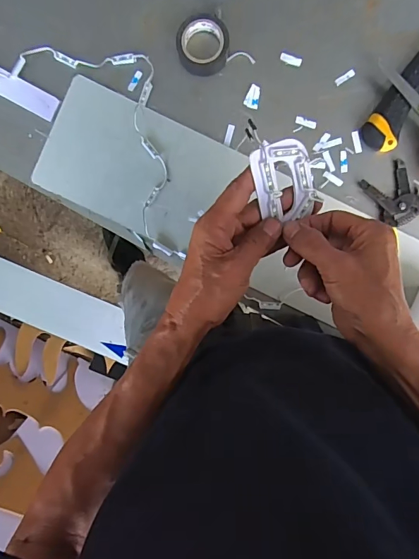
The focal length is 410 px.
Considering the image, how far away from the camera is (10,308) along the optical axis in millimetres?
1239

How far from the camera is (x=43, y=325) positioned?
1.235 m

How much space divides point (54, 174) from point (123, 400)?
299mm

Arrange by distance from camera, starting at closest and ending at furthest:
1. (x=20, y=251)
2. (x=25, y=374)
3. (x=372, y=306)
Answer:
(x=372, y=306) → (x=25, y=374) → (x=20, y=251)

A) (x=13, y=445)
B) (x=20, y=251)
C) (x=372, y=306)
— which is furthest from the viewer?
(x=20, y=251)

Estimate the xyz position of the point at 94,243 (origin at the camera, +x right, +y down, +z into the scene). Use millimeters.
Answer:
(-359, -113, 1271)

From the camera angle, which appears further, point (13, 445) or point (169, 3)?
point (13, 445)

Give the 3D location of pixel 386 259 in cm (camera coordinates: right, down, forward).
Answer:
(13.7, -1.6, 31.6)

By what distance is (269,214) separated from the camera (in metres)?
0.361

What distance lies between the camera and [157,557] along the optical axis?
0.229m

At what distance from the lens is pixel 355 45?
472 millimetres

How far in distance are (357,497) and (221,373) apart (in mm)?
144

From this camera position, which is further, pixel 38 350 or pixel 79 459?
pixel 38 350

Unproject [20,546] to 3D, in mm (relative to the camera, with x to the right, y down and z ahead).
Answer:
(-146, 206, 315)

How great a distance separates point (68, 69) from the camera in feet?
1.589

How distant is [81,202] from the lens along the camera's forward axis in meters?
0.502

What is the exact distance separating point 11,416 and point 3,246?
534 mm

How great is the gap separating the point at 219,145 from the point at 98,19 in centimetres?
20.6

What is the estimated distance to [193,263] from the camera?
0.345 metres

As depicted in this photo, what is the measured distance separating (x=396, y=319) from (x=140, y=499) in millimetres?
222

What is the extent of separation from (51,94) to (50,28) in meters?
0.079

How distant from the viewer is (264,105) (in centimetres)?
48.7

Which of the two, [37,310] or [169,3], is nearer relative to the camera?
[169,3]
